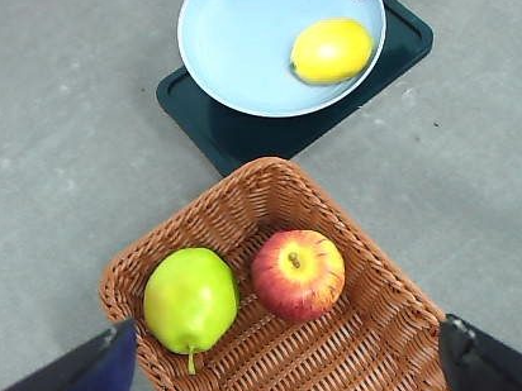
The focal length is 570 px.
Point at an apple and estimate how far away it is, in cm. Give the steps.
Pixel: (299, 273)
Endpoints: (252, 281), (344, 270)
Size in pixels = √((344 − 252)² + (281 − 270)²) = 93 px
Real size ≈ 7.2 cm
Distance from the camera = focal length × real size ÷ size in pixels = 570 × 7.2 ÷ 93 = 44.1 cm
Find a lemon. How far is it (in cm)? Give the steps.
Pixel: (331, 49)
Endpoints: (292, 51), (373, 51)
Size in pixels = 373 − 292 = 81 px
Real size ≈ 8.0 cm
Distance from the camera = focal length × real size ÷ size in pixels = 570 × 8.0 ÷ 81 = 56.3 cm
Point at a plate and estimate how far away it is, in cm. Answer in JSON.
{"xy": [243, 36], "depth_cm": 61.9}
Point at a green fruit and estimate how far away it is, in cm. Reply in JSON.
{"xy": [189, 299], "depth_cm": 43.4}
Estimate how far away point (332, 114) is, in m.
0.586
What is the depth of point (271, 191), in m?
0.514
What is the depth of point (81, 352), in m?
0.110
